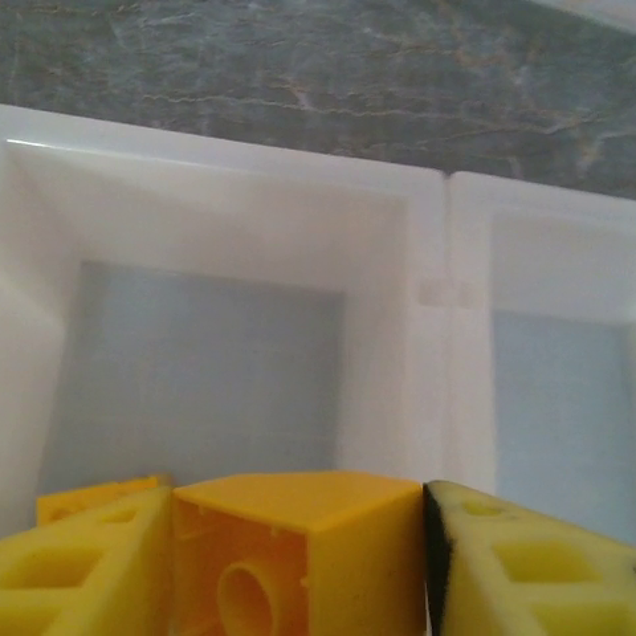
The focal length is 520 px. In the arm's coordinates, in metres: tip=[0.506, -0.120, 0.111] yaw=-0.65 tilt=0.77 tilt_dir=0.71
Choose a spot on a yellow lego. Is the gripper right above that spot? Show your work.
Yellow lego: at (296, 553)
Going straight down, the gripper lands at: (306, 512)
Gap right in the picture ~ -0.005 m
Gap up in the picture ~ -0.004 m
Picture right, in the arm's axes = (cos(yaw), sin(yaw)) = (cos(-0.65), sin(-0.65)) = (0.796, -0.605)
Picture up, in the arm's axes = (-sin(yaw), cos(yaw)) = (0.605, 0.796)
Move = gap right * picture right + gap up * picture up = -0.005 * (0.796, -0.605) + (-0.004) * (0.605, 0.796) = (-0.006, 0.000) m
Target = tip + move = (0.506, -0.120) + (-0.006, 0.000) = (0.500, -0.120) m
Distance to move = sqrt((-0.006)**2 + 0.000**2) = 0.006 m
Lined up (within 0.02 m)? 0.006 < 0.02, so yes
